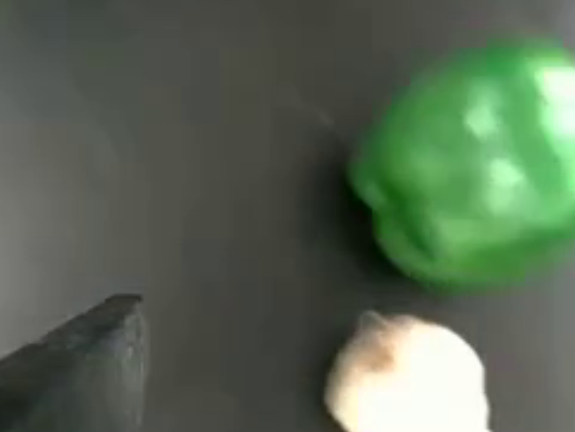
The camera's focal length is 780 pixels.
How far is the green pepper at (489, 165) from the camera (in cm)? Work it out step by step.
Real size ≈ 6.9 cm
Opposite edges: (433, 72), (546, 261)
Size in the image = √((546 - 433)² + (261 - 72)²) = 220 px
Distance = focal length × real size / size in the image = 780 × 6.9 / 220 = 24.5 cm
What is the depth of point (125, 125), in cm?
25.8
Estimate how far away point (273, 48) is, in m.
0.281
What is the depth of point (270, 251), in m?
0.266
